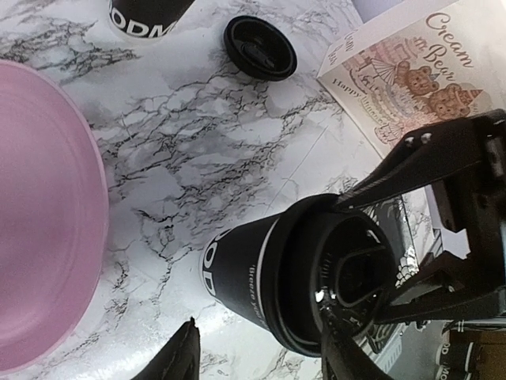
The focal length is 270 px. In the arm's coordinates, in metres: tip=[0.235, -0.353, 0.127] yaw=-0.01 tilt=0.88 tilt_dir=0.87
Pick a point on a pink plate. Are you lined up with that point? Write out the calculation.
Pink plate: at (53, 188)
Going straight down, the gripper lands at: (167, 293)
Gap right in the picture ≈ -0.087 m
Gap up in the picture ≈ 0.069 m
Picture right, in the arm's axes = (cos(yaw), sin(yaw)) = (cos(-0.01), sin(-0.01)) = (1.000, -0.010)
Picture up, in the arm's axes = (-sin(yaw), cos(yaw)) = (0.010, 1.000)
Move = gap right × picture right + gap up × picture up = -0.087 × (1.000, -0.010) + 0.069 × (0.010, 1.000) = (-0.086, 0.070) m
Goal = tip + move = (0.235, -0.353) + (-0.086, 0.070) = (0.149, -0.283) m
Length of the move = √((-0.086)² + 0.070²) = 0.111 m
Lined up (within 0.02 m)? 0.111 ≥ 0.02, so no
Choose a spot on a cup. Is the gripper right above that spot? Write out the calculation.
Cup: at (141, 21)
Going straight down, the gripper lands at: (167, 293)
Gap right in the picture ≈ -0.052 m
Gap up in the picture ≈ 0.201 m
Picture right, in the arm's axes = (cos(yaw), sin(yaw)) = (cos(-0.01), sin(-0.01)) = (1.000, -0.010)
Picture up, in the arm's axes = (-sin(yaw), cos(yaw)) = (0.010, 1.000)
Move = gap right × picture right + gap up × picture up = -0.052 × (1.000, -0.010) + 0.201 × (0.010, 1.000) = (-0.050, 0.202) m
Goal = tip + move = (0.235, -0.353) + (-0.050, 0.202) = (0.185, -0.151) m
Length of the move = √((-0.050)² + 0.202²) = 0.208 m
Lined up (within 0.02 m)? 0.208 ≥ 0.02, so no
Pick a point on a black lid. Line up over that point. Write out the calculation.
Black lid: at (258, 49)
Going straight down, the gripper lands at: (167, 293)
Gap right in the picture ≈ 0.082 m
Gap up in the picture ≈ 0.253 m
Picture right, in the arm's axes = (cos(yaw), sin(yaw)) = (cos(-0.01), sin(-0.01)) = (1.000, -0.010)
Picture up, in the arm's axes = (-sin(yaw), cos(yaw)) = (0.010, 1.000)
Move = gap right × picture right + gap up × picture up = 0.082 × (1.000, -0.010) + 0.253 × (0.010, 1.000) = (0.085, 0.252) m
Goal = tip + move = (0.235, -0.353) + (0.085, 0.252) = (0.320, -0.101) m
Length of the move = √(0.085² + 0.252²) = 0.266 m
Already lined up (within 0.02 m)? 0.266 ≥ 0.02, so no
